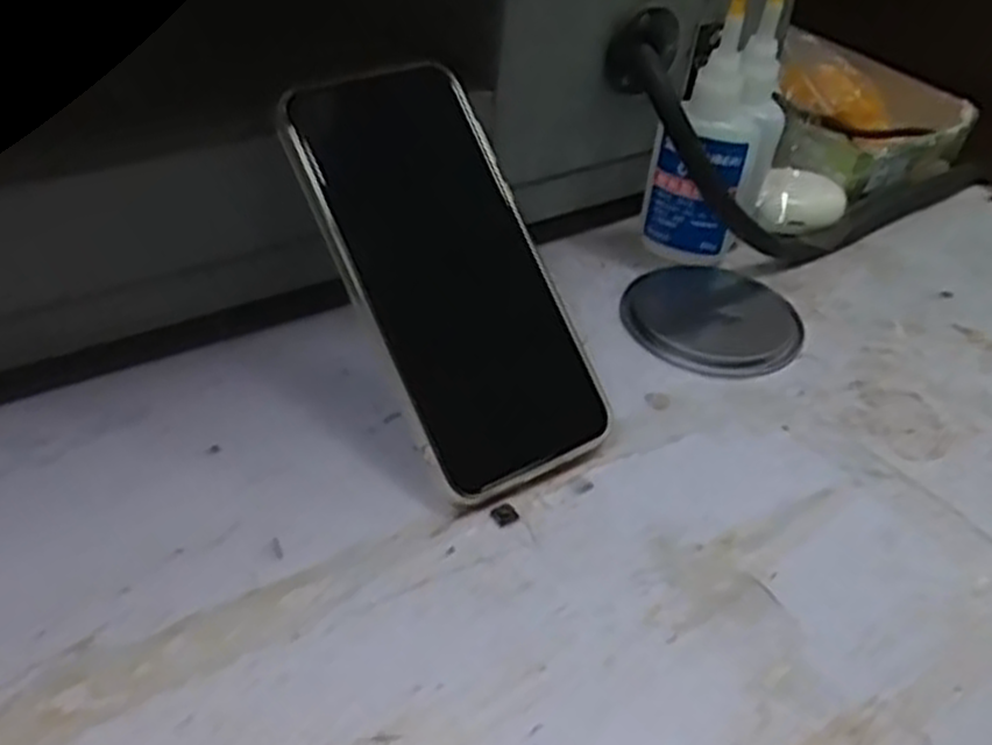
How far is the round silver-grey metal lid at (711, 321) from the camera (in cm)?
43.0
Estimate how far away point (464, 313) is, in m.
0.34
